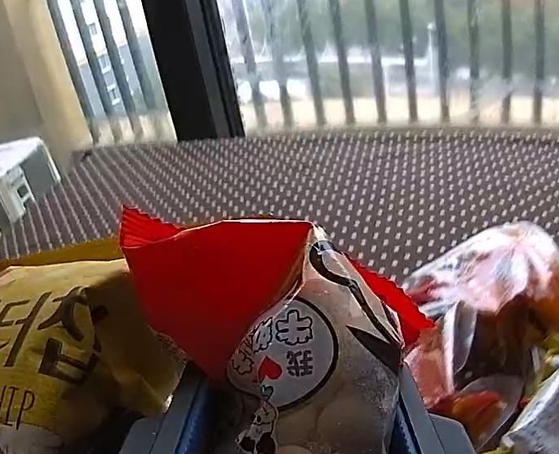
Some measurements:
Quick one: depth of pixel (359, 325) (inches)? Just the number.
3.6
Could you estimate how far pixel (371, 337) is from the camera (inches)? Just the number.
3.6
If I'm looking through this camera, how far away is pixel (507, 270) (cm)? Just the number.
24.4
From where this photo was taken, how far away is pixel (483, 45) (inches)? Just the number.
24.8
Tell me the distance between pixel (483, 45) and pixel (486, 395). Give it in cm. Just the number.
57.3
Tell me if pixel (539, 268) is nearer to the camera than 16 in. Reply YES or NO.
YES
